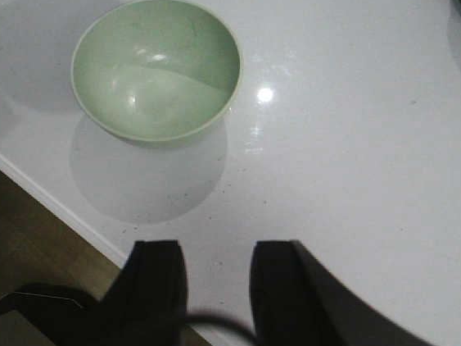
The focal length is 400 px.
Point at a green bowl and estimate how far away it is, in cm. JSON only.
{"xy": [155, 66], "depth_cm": 36.9}
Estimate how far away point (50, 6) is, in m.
0.41
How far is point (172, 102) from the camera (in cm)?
35.8
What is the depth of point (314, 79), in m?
0.38
